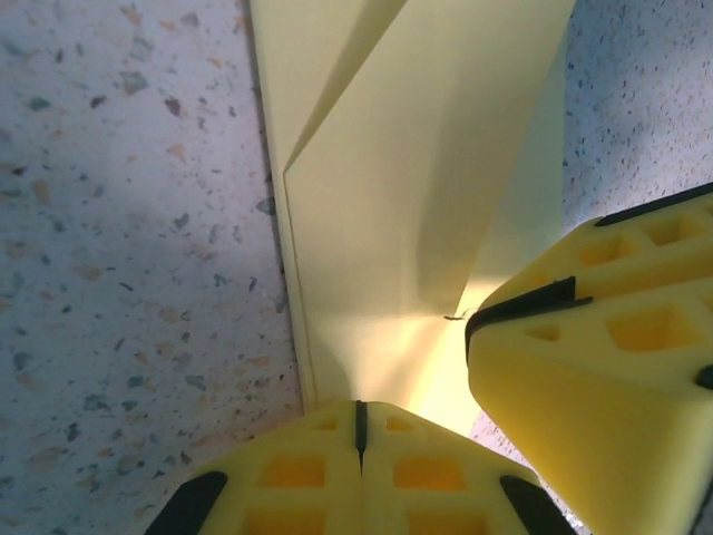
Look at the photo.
depth of pixel (478, 297)
Give it in m. A rough figure will do. Just the number.
=> 0.11
What distance separates pixel (80, 470) from the camera? Give it in m. A rough figure will do. Just the number.
=> 0.07
Camera distance of pixel (682, 151)? Give it in m. A rough figure will do. Just the number.
=> 0.19
is the camera less than 0.04m away from pixel (67, 511)
(Y/N)
=> N.
camera to pixel (318, 356) distance pls
Give it in m. A rough figure will do. Just the number.
=> 0.09
Is pixel (601, 191) nearer to the point the photo was taken from than pixel (349, 424)? (Y/N)
=> N.
